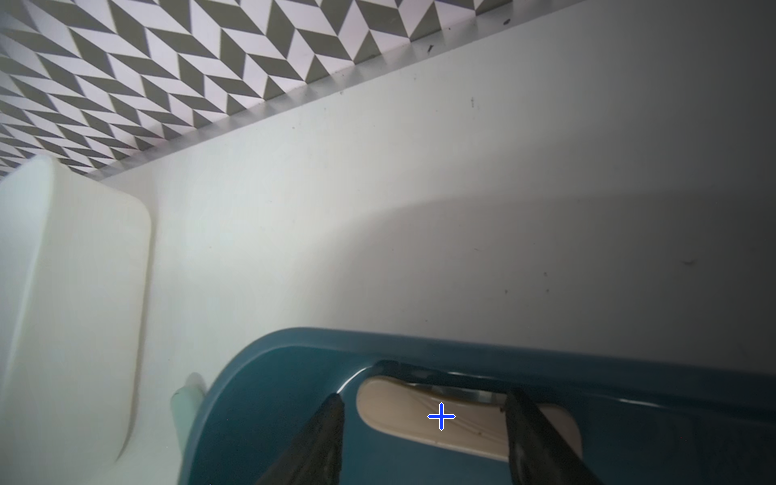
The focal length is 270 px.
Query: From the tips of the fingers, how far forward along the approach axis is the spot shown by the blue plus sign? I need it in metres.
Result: 0.006 m.
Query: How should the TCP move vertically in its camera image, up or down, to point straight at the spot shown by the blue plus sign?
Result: Down.
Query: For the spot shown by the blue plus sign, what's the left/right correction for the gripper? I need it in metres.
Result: 0.012 m right.
